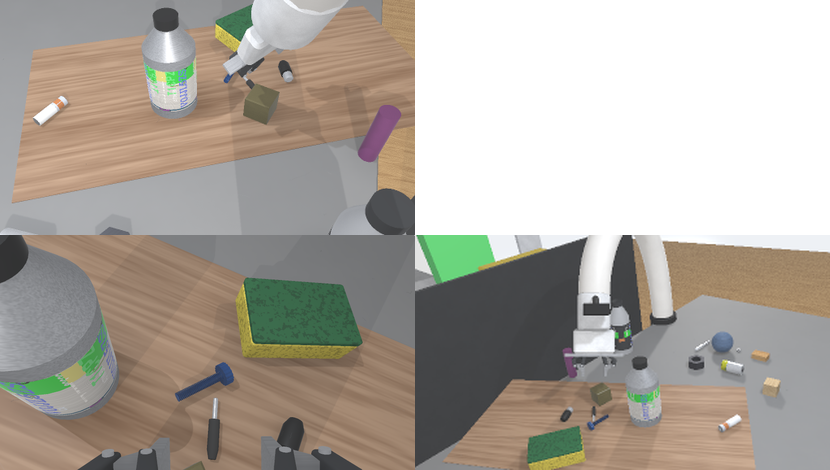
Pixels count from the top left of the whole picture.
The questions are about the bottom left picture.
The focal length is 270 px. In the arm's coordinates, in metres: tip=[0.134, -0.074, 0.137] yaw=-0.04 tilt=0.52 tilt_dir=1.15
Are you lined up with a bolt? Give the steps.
Bolt: at (220, 376)
Going straight down, the gripper lands at: (199, 465)
Error right in the picture: about 0.021 m
Error up in the picture: about 0.070 m
Picture right, in the arm's axes = (cos(yaw), sin(yaw)) = (cos(-0.04), sin(-0.04)) = (0.999, -0.040)
Picture up, in the arm's axes = (-sin(yaw), cos(yaw)) = (0.040, 0.999)
Move = error right * picture right + error up * picture up = 0.021 * (0.999, -0.040) + 0.070 * (0.040, 0.999) = (0.024, 0.069) m
Target = tip + move = (0.134, -0.074) + (0.024, 0.069) = (0.158, -0.005) m
Distance to move = sqrt(0.024^2 + 0.069^2) = 0.073 m
Lined up (within 0.02 m)? 0.073 >= 0.02, so no
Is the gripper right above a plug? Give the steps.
Plug: at (213, 433)
Going straight down, the gripper lands at: (199, 465)
Error right in the picture: about 0.015 m
Error up in the picture: about 0.025 m
Picture right, in the arm's axes = (cos(yaw), sin(yaw)) = (cos(-0.04), sin(-0.04)) = (0.999, -0.040)
Picture up, in the arm's axes = (-sin(yaw), cos(yaw)) = (0.040, 0.999)
Move = error right * picture right + error up * picture up = 0.015 * (0.999, -0.040) + 0.025 * (0.040, 0.999) = (0.016, 0.024) m
Target = tip + move = (0.134, -0.074) + (0.016, 0.024) = (0.150, -0.050) m
Distance to move = sqrt(0.016^2 + 0.024^2) = 0.029 m
Lined up (within 0.02 m)? 0.029 >= 0.02, so no
